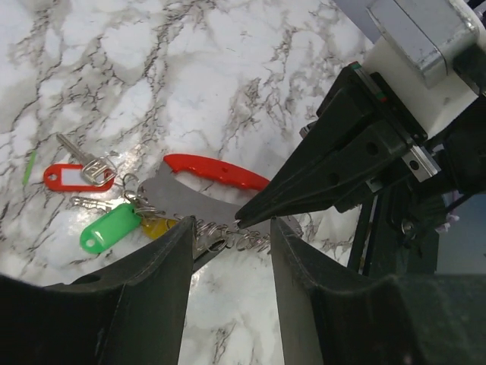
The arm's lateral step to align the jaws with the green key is 9 cm to the left.
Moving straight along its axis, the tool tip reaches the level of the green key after 4 cm.
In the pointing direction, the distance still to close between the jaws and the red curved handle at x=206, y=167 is 11 cm.
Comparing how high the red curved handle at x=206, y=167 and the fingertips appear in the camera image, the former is higher.
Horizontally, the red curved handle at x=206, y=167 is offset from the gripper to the left.
